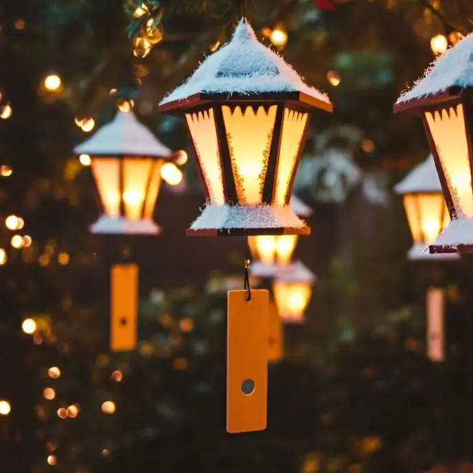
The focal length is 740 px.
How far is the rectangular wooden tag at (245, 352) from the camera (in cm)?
178.4
